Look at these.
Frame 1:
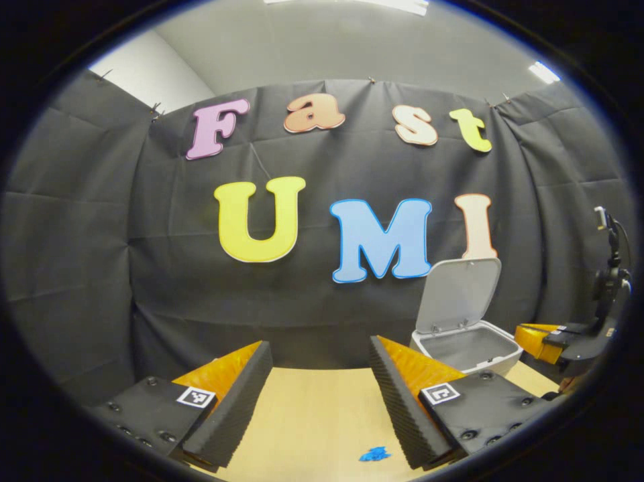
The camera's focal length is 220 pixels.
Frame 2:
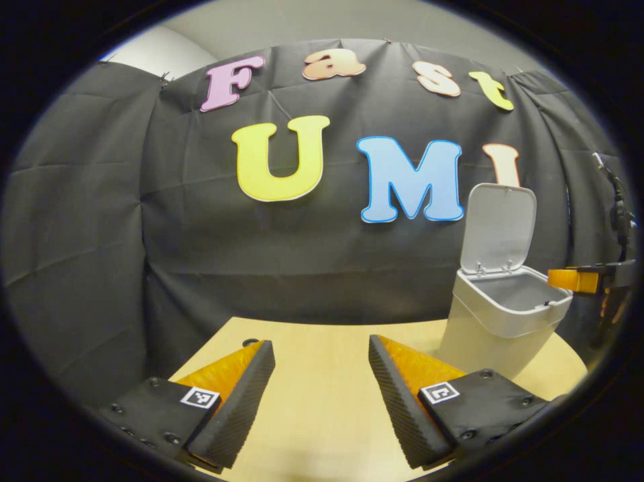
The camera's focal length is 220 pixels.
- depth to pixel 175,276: 0.798 metres
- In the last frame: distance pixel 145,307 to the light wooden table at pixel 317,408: 0.978 metres
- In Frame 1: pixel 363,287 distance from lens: 0.786 metres
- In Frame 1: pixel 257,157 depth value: 0.807 metres
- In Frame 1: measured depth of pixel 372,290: 0.787 metres
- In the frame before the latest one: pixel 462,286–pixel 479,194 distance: 0.653 metres
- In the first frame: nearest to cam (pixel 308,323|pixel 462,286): pixel 462,286
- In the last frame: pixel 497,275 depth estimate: 0.377 metres
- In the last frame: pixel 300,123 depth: 0.682 metres
